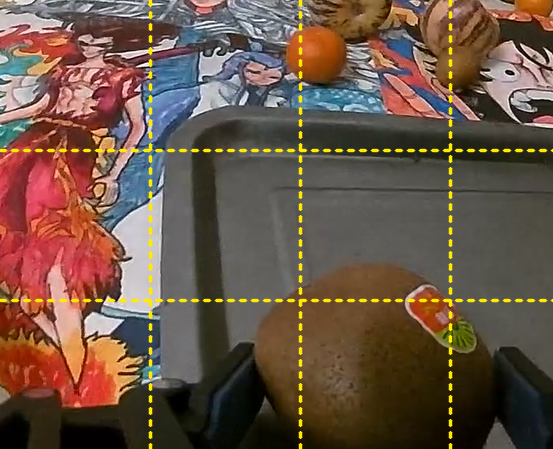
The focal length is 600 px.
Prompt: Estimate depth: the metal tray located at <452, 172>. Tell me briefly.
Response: About 276 mm from the camera.

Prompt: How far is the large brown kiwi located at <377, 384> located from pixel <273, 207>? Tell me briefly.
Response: The distance is about 128 mm.

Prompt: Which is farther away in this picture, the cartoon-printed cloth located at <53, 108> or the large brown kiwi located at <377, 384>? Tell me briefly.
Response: My answer is the cartoon-printed cloth.

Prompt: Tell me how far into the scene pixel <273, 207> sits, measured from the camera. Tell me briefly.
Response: 243 mm from the camera.

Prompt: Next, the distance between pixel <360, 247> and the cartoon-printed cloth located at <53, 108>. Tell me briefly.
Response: Estimated: 154 mm.

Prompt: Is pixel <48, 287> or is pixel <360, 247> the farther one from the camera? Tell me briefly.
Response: The farther one is pixel <360, 247>.

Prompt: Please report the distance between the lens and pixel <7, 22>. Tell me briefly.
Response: That's 297 mm.

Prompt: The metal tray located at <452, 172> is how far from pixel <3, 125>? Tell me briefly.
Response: Just about 213 mm.

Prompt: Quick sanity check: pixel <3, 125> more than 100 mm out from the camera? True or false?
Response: True

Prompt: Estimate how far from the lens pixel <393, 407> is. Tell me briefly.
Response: Roughly 122 mm from the viewpoint.

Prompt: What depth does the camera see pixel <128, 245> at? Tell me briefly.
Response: Around 221 mm.

